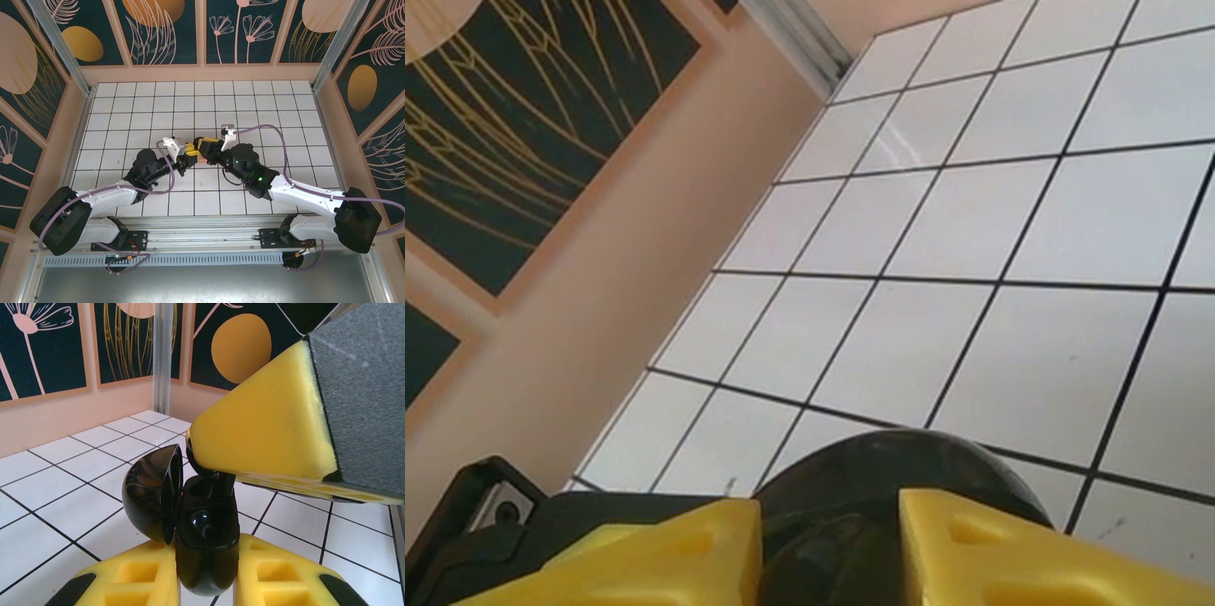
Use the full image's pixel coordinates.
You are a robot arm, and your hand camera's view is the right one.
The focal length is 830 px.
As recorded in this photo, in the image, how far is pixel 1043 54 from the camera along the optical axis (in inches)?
23.51

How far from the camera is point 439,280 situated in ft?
2.133

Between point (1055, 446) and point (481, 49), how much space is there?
0.544m

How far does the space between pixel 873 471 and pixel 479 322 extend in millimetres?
627

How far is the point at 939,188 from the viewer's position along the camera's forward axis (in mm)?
574

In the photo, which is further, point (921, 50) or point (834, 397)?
point (921, 50)

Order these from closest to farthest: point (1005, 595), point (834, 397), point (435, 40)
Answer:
point (1005, 595)
point (834, 397)
point (435, 40)

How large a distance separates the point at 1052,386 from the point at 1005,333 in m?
0.050

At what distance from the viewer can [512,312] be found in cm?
68.6

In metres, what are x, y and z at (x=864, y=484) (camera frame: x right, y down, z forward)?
(0.007, 0.023, 0.106)

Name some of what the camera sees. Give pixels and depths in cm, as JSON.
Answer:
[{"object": "round lid", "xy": [968, 464], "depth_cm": 10.6}]

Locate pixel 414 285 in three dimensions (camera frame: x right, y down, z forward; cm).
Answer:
(-30.7, -1.4, 64.0)

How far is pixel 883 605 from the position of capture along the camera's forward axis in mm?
95

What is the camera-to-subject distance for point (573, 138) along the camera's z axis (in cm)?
71.2

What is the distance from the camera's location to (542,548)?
0.481ft

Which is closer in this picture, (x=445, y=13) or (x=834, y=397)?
(x=834, y=397)

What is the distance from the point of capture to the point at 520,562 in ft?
0.479

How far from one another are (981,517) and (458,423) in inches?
25.77
